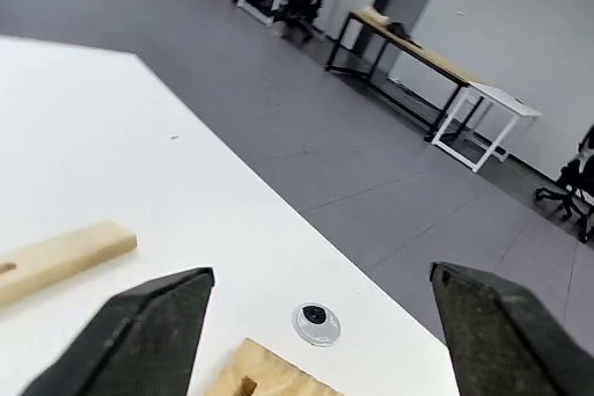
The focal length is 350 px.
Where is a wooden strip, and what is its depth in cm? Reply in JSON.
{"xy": [5, 279], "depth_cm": 26.8}
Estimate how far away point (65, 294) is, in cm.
30.0
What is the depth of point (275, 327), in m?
0.36
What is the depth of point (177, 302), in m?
0.08
